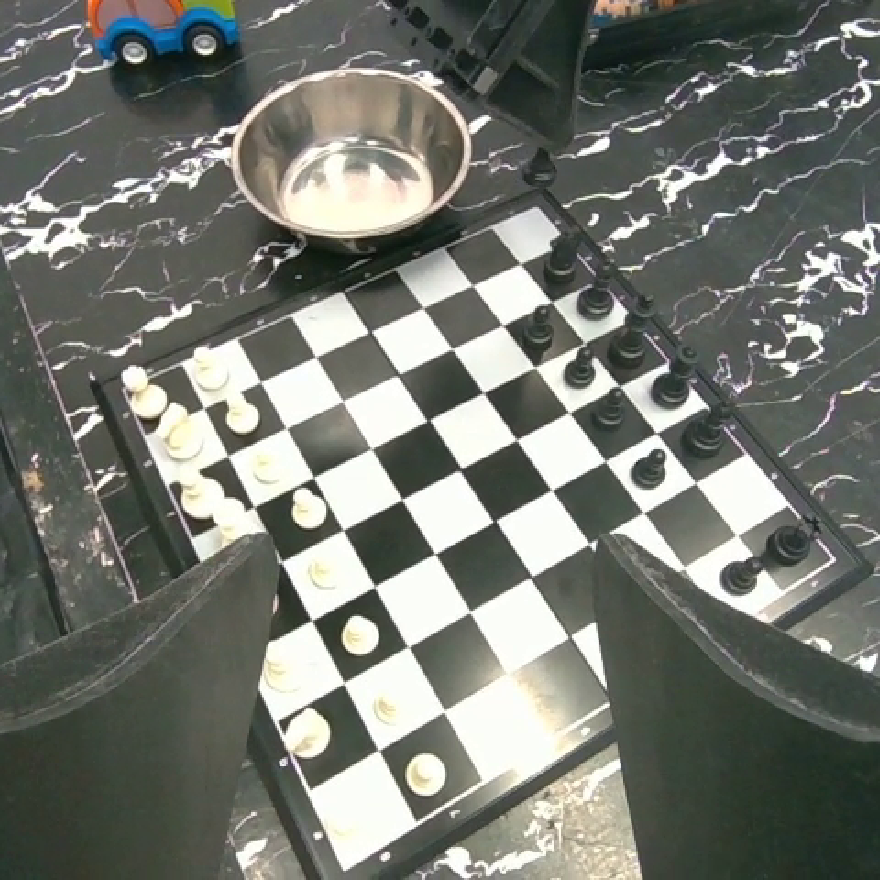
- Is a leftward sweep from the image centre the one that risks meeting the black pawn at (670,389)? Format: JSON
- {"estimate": "no"}
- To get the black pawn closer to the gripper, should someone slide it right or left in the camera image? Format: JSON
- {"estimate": "left"}
